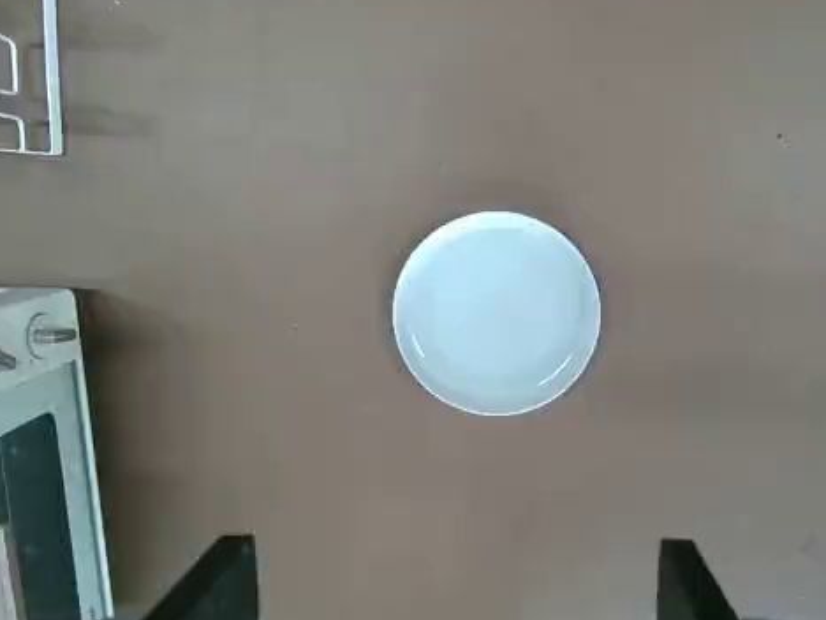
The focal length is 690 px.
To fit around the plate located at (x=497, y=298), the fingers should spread 18.5 centimeters.
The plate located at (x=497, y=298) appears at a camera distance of 61.8 centimeters.
